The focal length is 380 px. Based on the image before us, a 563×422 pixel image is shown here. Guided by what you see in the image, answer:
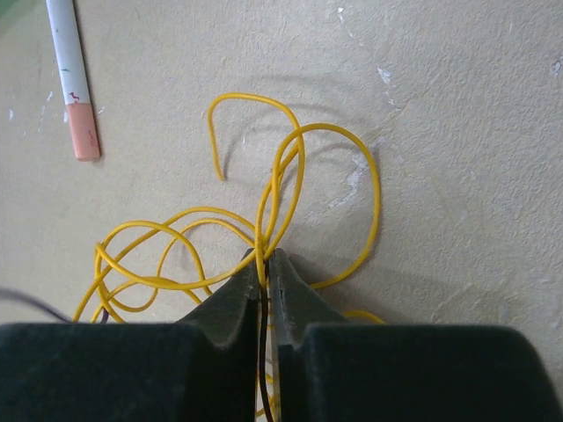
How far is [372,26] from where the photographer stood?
0.127 metres

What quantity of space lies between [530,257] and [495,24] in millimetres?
66

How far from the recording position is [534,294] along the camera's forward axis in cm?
10.9

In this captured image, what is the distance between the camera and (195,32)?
167 mm

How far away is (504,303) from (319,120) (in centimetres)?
8.4

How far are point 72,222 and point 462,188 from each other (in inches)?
8.64

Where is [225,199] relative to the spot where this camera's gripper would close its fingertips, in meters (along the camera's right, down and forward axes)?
(-0.018, -0.023, 0.017)

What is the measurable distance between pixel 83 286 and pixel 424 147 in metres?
0.214

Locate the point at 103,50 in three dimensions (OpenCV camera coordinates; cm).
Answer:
(-9.6, -8.6, 20.2)

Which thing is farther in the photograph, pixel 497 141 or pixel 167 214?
pixel 167 214

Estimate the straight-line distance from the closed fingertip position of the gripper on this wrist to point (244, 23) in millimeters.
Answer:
93

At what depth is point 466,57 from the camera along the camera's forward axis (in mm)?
113

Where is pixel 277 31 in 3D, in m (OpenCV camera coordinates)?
(-0.002, -0.068, 0.146)

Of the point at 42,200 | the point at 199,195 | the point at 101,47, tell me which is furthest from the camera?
the point at 42,200

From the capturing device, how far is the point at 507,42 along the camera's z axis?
10.8cm

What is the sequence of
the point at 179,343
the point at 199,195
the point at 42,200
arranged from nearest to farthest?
the point at 179,343 → the point at 199,195 → the point at 42,200

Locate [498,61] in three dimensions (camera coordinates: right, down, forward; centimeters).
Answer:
(6.1, -4.2, 10.9)

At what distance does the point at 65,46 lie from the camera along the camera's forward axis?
0.205m

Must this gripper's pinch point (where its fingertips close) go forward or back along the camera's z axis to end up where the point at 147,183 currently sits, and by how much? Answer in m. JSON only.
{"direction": "forward", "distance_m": 0.044}

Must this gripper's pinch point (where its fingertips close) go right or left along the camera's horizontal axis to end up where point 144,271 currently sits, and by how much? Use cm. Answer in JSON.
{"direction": "left", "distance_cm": 6.6}

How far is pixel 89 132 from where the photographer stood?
20.7 centimetres

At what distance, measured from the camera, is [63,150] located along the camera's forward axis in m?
0.231

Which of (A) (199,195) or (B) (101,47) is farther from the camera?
(B) (101,47)

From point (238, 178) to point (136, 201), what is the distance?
69 mm

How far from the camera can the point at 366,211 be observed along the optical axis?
13.3 cm

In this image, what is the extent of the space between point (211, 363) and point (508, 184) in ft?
0.337
